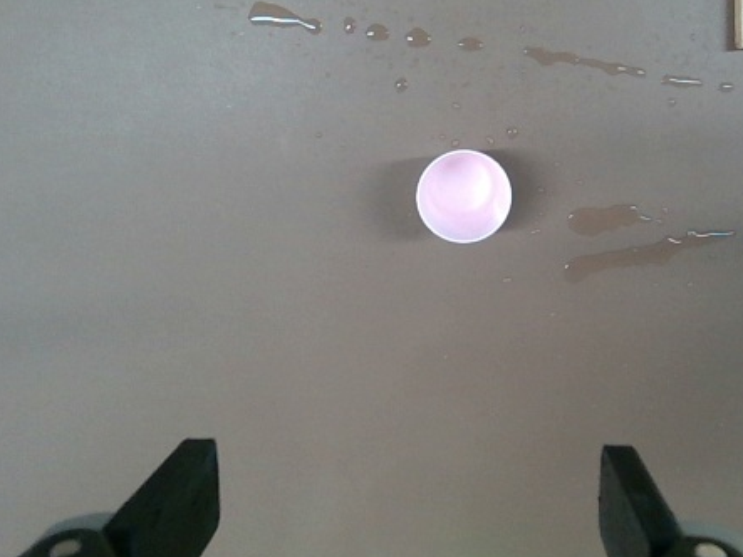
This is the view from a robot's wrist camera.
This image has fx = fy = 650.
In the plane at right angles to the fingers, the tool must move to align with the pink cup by 0.024 m right and 0.059 m up.
